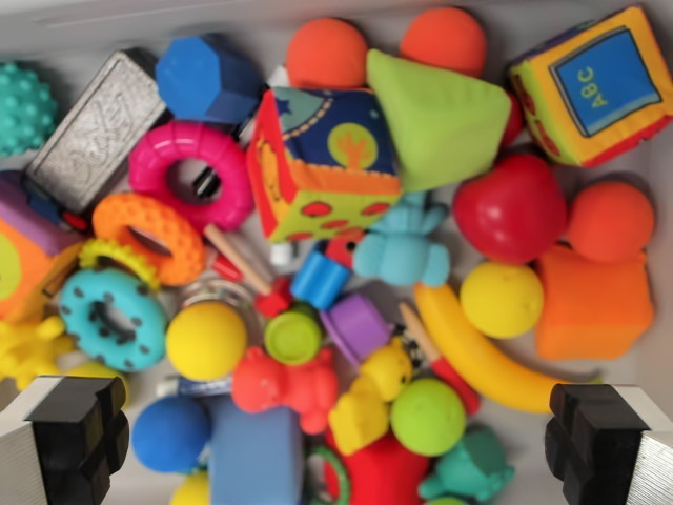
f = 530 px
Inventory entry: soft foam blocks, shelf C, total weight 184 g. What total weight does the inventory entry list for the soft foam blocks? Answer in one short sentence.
The entry lists a total weight of 184 g.

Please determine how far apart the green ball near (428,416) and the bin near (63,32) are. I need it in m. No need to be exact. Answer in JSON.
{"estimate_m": 0.38}

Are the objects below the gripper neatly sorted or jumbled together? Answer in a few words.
Jumbled together

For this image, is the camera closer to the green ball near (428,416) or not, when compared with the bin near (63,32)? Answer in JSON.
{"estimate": false}

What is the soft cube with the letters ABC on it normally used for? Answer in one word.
Play

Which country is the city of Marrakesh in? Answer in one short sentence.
Marrakesh is in Morocco.

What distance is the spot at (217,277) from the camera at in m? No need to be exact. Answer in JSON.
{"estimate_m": 0.46}

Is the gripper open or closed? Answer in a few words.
It is open.

